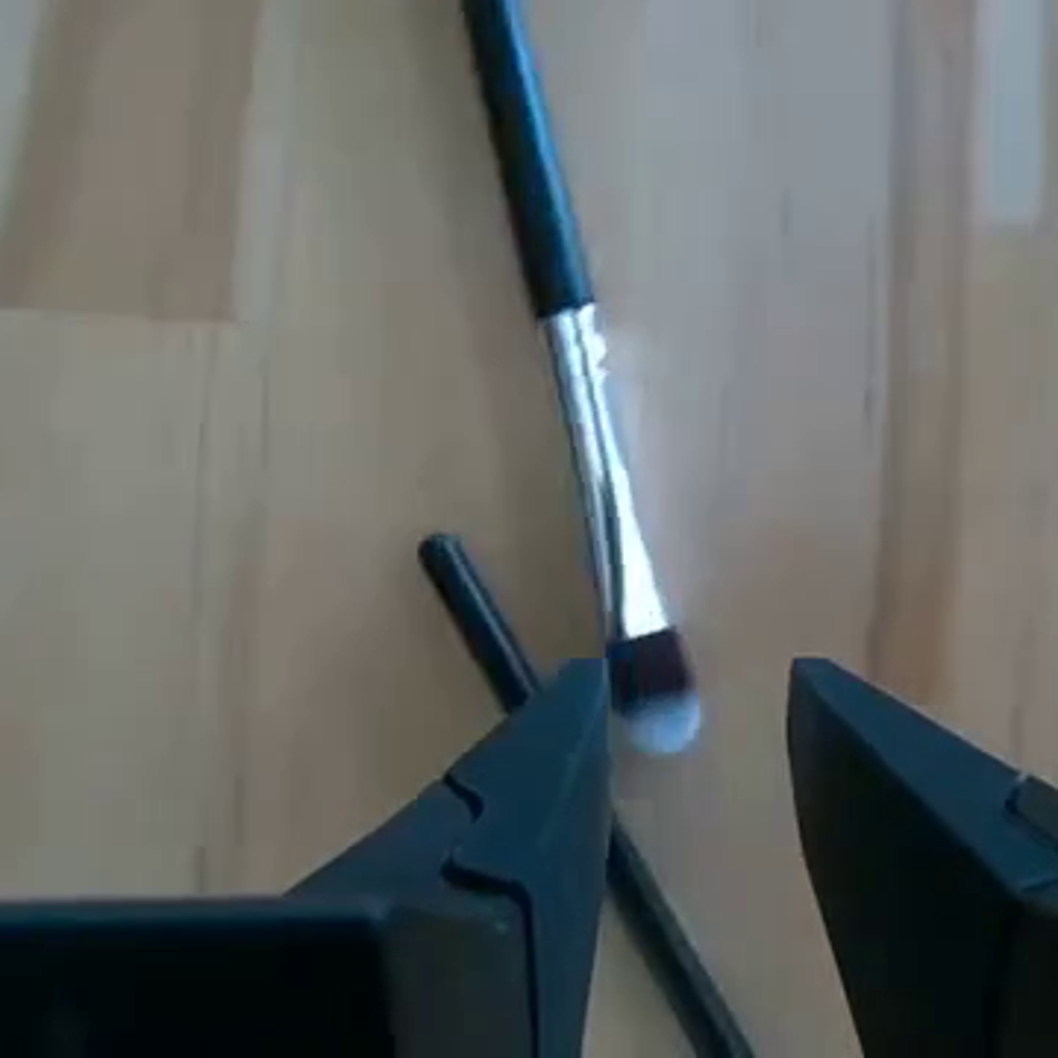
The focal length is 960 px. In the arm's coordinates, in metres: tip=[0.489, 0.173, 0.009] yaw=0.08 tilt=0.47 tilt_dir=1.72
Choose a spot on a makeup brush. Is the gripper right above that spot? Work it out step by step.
Makeup brush: pixel (653, 686)
Where the gripper would land: (711, 685)
Error right in the picture ≈ -0.007 m
Error up in the picture ≈ 0.000 m
Picture right, in the arm's axes = (cos(yaw), sin(yaw)) = (cos(0.08), sin(0.08)) = (0.997, 0.080)
Picture up, in the arm's axes = (-sin(yaw), cos(yaw)) = (-0.080, 0.997)
Move = error right × picture right + error up × picture up = -0.007 × (0.997, 0.080) + 0.000 × (-0.080, 0.997) = (-0.007, -0.001) m
Goal = tip + move = (0.489, 0.173) + (-0.007, -0.001) = (0.482, 0.172) m
Distance to move = √((-0.007)² + (-0.001)²) = 0.007 m
Lined up (within 0.02 m)? 0.007 < 0.02, so yes
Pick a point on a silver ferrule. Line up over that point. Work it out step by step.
Silver ferrule: pixel (577, 342)
Where the gripper would land: (711, 685)
Error right in the picture ≈ -0.017 m
Error up in the picture ≈ 0.042 m
Picture right, in the arm's axes = (cos(yaw), sin(yaw)) = (cos(0.08), sin(0.08)) = (0.997, 0.080)
Picture up, in the arm's axes = (-sin(yaw), cos(yaw)) = (-0.080, 0.997)
Move = error right × picture right + error up × picture up = -0.017 × (0.997, 0.080) + 0.042 × (-0.080, 0.997) = (-0.020, 0.041) m
Goal = tip + move = (0.489, 0.173) + (-0.020, 0.041) = (0.469, 0.214) m
Distance to move = √((-0.020)² + 0.041²) = 0.046 m
Lined up before moving (within 0.02 m)? 0.046 ≥ 0.02, so no
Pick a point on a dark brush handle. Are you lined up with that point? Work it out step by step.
Dark brush handle: pixel (536, 201)
Where the gripper would land: (711, 685)
Error right in the picture ≈ -0.021 m
Error up in the picture ≈ 0.060 m
Picture right, in the arm's axes = (cos(yaw), sin(yaw)) = (cos(0.08), sin(0.08)) = (0.997, 0.080)
Picture up, in the arm's axes = (-sin(yaw), cos(yaw)) = (-0.080, 0.997)
Move = error right × picture right + error up × picture up = -0.021 × (0.997, 0.080) + 0.060 × (-0.080, 0.997) = (-0.026, 0.058) m
Goal = tip + move = (0.489, 0.173) + (-0.026, 0.058) = (0.463, 0.231) m
Distance to move = √((-0.026)² + 0.058²) = 0.064 m
Lined up (within 0.02 m)? 0.064 ≥ 0.02, so no
